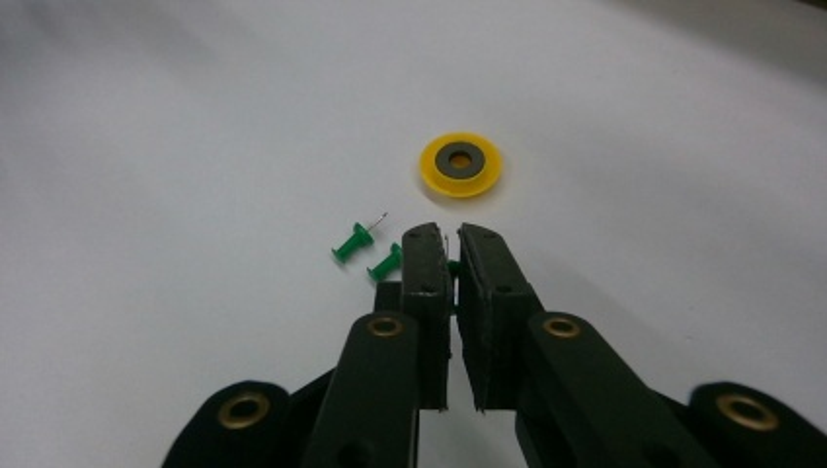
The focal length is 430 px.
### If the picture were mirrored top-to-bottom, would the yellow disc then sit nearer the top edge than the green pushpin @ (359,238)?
No

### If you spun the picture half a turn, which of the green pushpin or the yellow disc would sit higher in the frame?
The green pushpin

